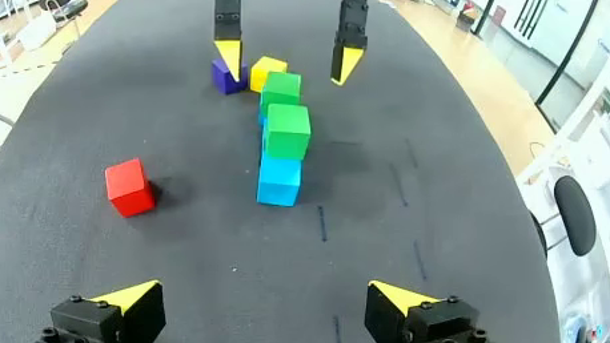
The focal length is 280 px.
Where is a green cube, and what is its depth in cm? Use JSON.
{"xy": [285, 130], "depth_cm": 19.0}
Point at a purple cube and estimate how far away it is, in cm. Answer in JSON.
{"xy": [223, 80], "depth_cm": 28.3}
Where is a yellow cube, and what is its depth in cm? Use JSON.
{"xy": [268, 64], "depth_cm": 28.6}
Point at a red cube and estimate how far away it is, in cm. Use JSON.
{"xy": [128, 189], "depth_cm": 18.5}
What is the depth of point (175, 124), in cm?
26.4
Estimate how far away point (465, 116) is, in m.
0.338
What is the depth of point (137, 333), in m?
0.076
